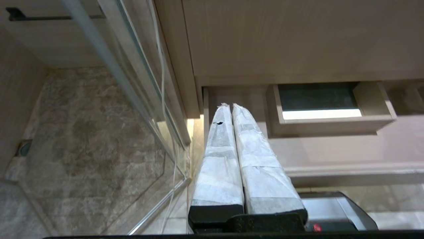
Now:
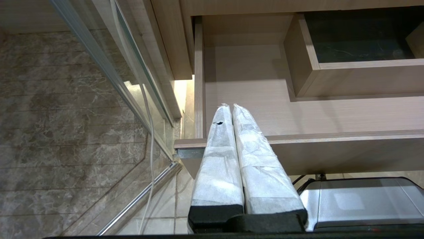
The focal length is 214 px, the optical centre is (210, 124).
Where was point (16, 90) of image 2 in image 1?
[61, 117]
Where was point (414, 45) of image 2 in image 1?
[357, 97]
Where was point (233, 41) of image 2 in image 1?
[230, 92]
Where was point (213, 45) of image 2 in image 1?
[215, 94]
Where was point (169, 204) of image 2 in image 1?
[183, 208]
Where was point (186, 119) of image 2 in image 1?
[194, 143]
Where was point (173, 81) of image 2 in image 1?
[186, 119]
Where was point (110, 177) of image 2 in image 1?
[138, 188]
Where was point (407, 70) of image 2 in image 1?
[345, 121]
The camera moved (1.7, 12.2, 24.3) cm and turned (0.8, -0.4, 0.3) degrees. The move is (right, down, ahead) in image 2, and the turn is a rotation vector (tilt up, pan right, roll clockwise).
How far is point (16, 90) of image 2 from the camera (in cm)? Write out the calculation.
Same point in image 1: (61, 117)
Lens distortion: small
With the camera's turn undone = (61, 117) rotated by (-0.8, 0.4, -0.3) degrees = (63, 121)
Disparity in x = 63 - 16 = 47 px
Pixels from centre = 63 - 210 = -147 px
Depth = (focal length · move right - pixels from centre · move ahead) / disparity = (214 · 1.7 - (-147) · 24.3) / 47 = (363.8 - (-3572.1)) / 47 = 3935.9 / 47 = 83.7 cm
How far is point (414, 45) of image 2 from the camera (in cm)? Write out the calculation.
Same point in image 1: (357, 97)
Lens distortion: too large to triangulate
Estimated depth ≈ 59.8 cm
